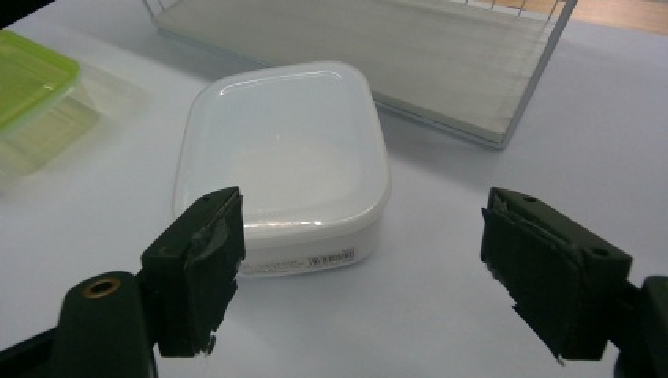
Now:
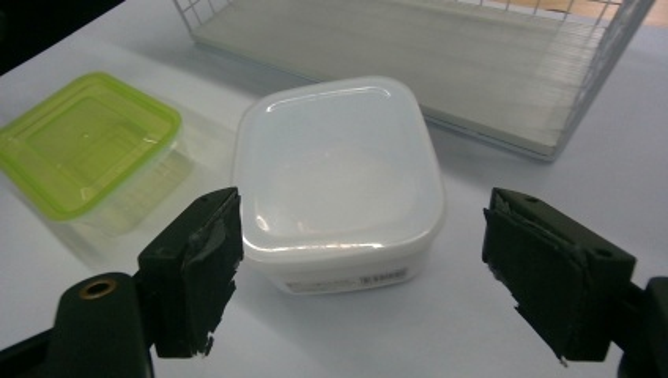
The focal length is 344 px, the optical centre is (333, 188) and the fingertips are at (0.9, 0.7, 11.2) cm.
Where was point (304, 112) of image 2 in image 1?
[257, 95]
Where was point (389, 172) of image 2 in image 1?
[337, 152]
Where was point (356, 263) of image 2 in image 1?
[302, 241]
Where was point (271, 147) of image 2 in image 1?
[222, 128]
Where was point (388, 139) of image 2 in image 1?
[337, 121]
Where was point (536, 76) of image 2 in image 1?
[490, 67]
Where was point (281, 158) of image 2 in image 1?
[231, 139]
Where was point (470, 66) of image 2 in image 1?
[427, 57]
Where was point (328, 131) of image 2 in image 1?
[279, 113]
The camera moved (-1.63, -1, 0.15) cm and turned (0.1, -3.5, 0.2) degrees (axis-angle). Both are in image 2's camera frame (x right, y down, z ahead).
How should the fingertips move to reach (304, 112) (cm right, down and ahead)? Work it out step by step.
Same point in image 1: (257, 95)
Lens distortion: small
Without the rotation = (257, 95) rotated by (-0.1, 3.5, -0.2) degrees = (278, 97)
Parallax in x = 278 - 304 = -26 px
Pixels from centre = 278 - 333 = -55 px
Depth = (focal length * move right - pixels from centre * move ahead) / parallax = (344 * (-1.63) - (-55) * 0.15) / (-26) = (-560.72 - (-8.25)) / (-26) = -552.47 / (-26) = 21.2 cm
Right of the camera = (x - centre x) * depth / focal length = (304 - 333) * 21.2 / 344 = -1.8 cm
Down from the camera = (y - centre y) * depth / focal length = (112 - 188) * 21.2 / 344 = -4.7 cm
From the fingertips = (right, down, depth) - fingertips = (-1.8, -4.7, 21.2) - (0.9, 0.7, 11.2) = (-2.7, -5.4, 10.0) cm
Is that point where the fingertips would close? no
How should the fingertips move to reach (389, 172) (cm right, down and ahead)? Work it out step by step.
Same point in image 1: (337, 152)
Lens distortion: small
Without the rotation = (337, 152) rotated by (-0.1, 3.5, -0.2) degrees = (358, 152)
Parallax in x = 358 - 389 = -31 px
Pixels from centre = 358 - 333 = 25 px
Depth = (focal length * move right - pixels from centre * move ahead) / parallax = (344 * (-1.63) - 25 * 0.15) / (-31) = (-560.72 - 3.75) / (-31) = -564.47 / (-31) = 18.2 cm
Right of the camera = (x - centre x) * depth / focal length = (389 - 333) * 18.2 / 344 = 3.0 cm
Down from the camera = (y - centre y) * depth / focal length = (172 - 188) * 18.2 / 344 = -0.8 cm
From the fingertips = (right, down, depth) - fingertips = (3.0, -0.8, 18.2) - (0.9, 0.7, 11.2) = (2.1, -1.5, 7.0) cm
Is that point where the fingertips would close? no
